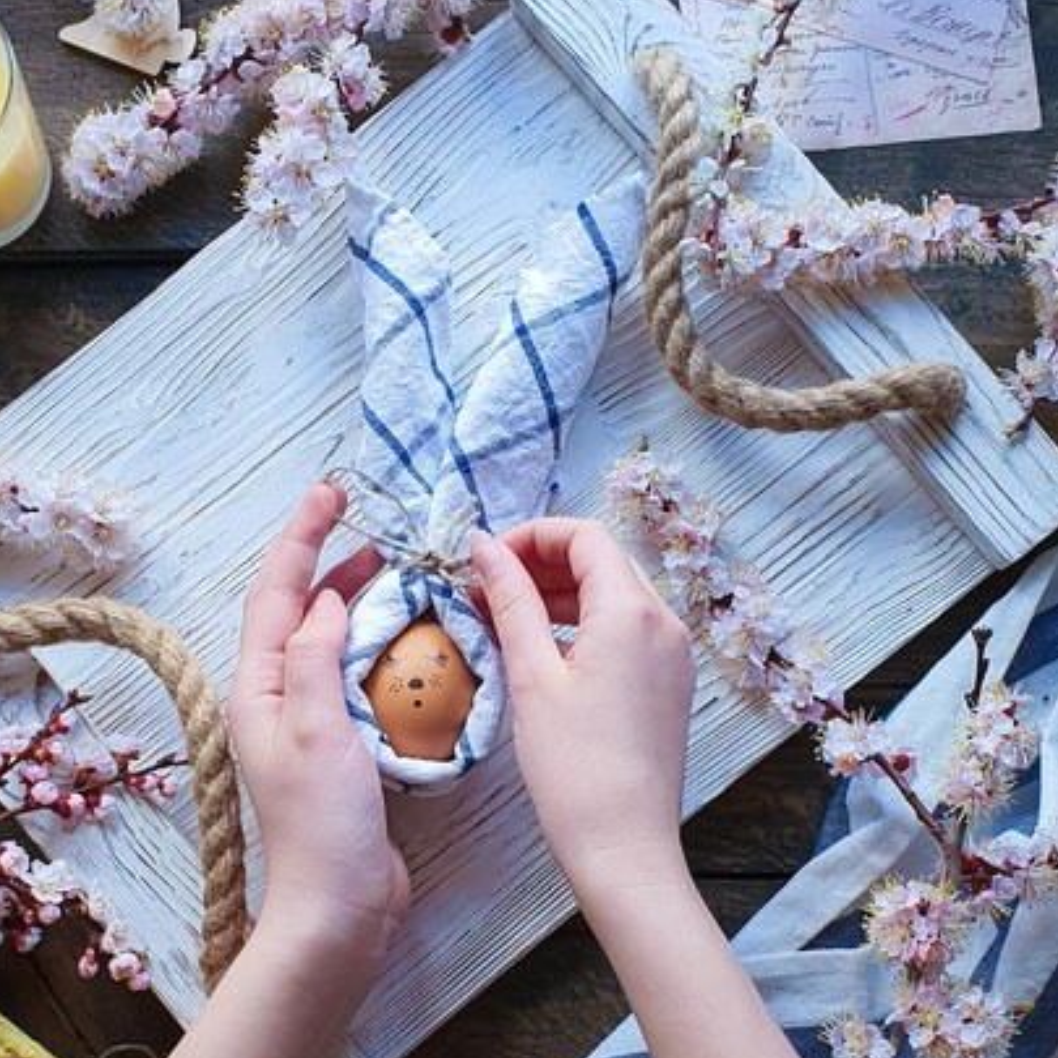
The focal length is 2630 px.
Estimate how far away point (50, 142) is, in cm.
108.6
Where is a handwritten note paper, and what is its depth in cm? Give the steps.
Position in the image: (871, 79)
Opposite edges: (685, 19), (1041, 116)
Span in the image = √((1041 − 685)² + (116 − 19)²) = 369 px
Real span ≈ 15.0 cm
Depth = focal length × real span ÷ span in the image = 2630 × 15.0 ÷ 369 = 106.9 cm
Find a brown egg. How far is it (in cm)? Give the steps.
Position in the image: (421, 690)
Opposite edges: (421, 617), (421, 756)
Span in the image = 756 − 617 = 139 px
Real span ≈ 5.1 cm
Depth = focal length × real span ÷ span in the image = 2630 × 5.1 ÷ 139 = 96.5 cm
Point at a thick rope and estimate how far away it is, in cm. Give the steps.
Position in the image: (192, 719)
Opposite edges: (50, 604), (244, 939)
Span in the image = √((244 − 50)² + (939 − 604)²) = 387 px
Real span ≈ 14.6 cm
Depth = focal length × real span ÷ span in the image = 2630 × 14.6 ÷ 387 = 99.2 cm
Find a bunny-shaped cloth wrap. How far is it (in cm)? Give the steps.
Position in the image: (474, 427)
Opposite edges: (390, 782), (583, 202)
Span in the image = √((583 − 390)² + (782 − 202)²) = 611 px
Real span ≈ 23.4 cm
Depth = focal length × real span ÷ span in the image = 2630 × 23.4 ÷ 611 = 100.7 cm
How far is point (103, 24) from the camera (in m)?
1.081
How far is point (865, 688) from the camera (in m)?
1.053
